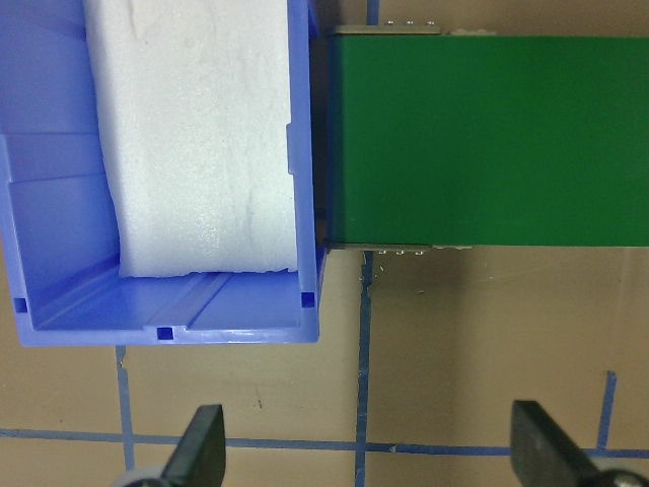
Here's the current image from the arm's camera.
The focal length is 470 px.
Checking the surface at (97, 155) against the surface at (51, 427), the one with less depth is the surface at (97, 155).
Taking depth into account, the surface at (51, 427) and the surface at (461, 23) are 56 cm apart.
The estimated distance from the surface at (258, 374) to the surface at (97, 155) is 25 cm.
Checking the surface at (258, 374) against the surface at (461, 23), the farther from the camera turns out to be the surface at (258, 374).
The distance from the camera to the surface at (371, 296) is 44 cm.
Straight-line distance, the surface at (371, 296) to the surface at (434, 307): 6 cm.
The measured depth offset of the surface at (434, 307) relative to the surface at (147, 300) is 8 cm.
